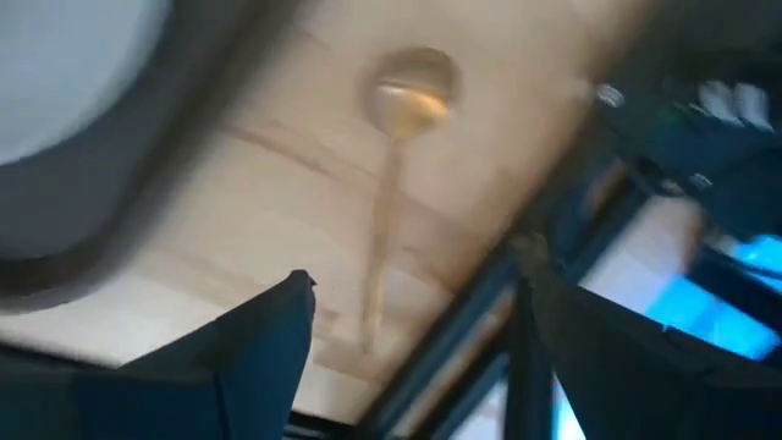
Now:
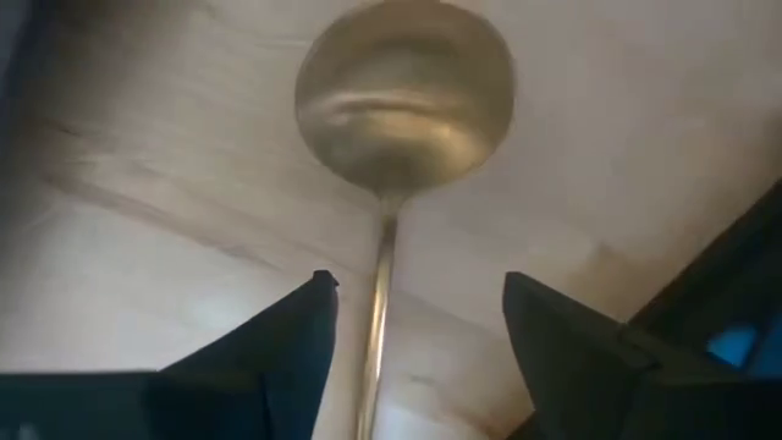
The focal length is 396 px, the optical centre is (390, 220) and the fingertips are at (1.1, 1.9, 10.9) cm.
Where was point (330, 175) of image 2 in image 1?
[368, 126]
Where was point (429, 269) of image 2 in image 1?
[417, 180]
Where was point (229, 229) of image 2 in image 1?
[315, 155]
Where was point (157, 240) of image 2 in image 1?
[277, 162]
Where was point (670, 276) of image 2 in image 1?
[529, 184]
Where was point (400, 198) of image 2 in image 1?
[403, 140]
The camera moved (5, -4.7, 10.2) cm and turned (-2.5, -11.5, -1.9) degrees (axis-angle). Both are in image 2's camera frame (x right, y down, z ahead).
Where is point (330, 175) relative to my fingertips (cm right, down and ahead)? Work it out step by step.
In image 1: (368, 126)
Lens distortion: small
Without the rotation = (368, 126) rotated by (2.5, 11.5, 1.9) degrees = (452, 107)
Shift in x = 452 - 330 = 122 px
Pixels from centre = 452 - 390 = 62 px
Depth = (focal length * move right - pixels from centre * move ahead) / shift = (396 * 5 - 62 * 10.2) / 122 = (1980 - 632.4) / 122 = 1347.6 / 122 = 11.0 cm
Right of the camera = (x - centre x) * depth / focal length = (330 - 390) * 11.0 / 396 = -1.7 cm
Down from the camera = (y - centre y) * depth / focal length = (175 - 220) * 11.0 / 396 = -1.2 cm
Offset = (right, down, depth) - fingertips = (-1.7, -1.2, 11.0) - (1.1, 1.9, 10.9) = (-2.8, -3.1, 0.1) cm
Between the fingers? no
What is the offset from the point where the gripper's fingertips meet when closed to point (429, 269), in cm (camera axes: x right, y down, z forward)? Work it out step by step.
In image 1: (417, 180)
Lens distortion: small
Without the rotation = (417, 180) rotated by (2.5, 11.5, 1.9) degrees = (501, 163)
Shift in y = 163 - 269 = -106 px
Pixels from centre = 163 - 220 = -57 px
Depth = (focal length * move down - pixels from centre * move ahead) / shift = (396 * (-4.7) - (-57) * 10.2) / (-106) = (-1861.2 - (-581.4)) / (-106) = -1279.8 / (-106) = 12.1 cm
Right of the camera = (x - centre x) * depth / focal length = (429 - 390) * 12.1 / 396 = 1.2 cm
Down from the camera = (y - centre y) * depth / focal length = (269 - 220) * 12.1 / 396 = 1.5 cm
Offset = (right, down, depth) - fingertips = (1.2, 1.5, 12.1) - (1.1, 1.9, 10.9) = (0.1, -0.4, 1.2) cm
Between the fingers? maybe
